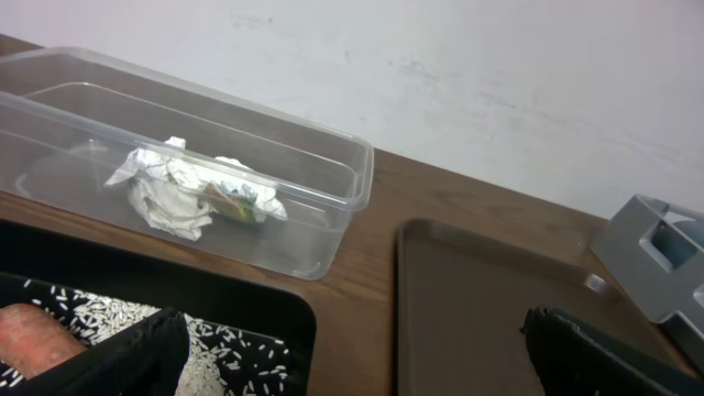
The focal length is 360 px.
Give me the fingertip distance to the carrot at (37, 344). approximately 19.6 centimeters
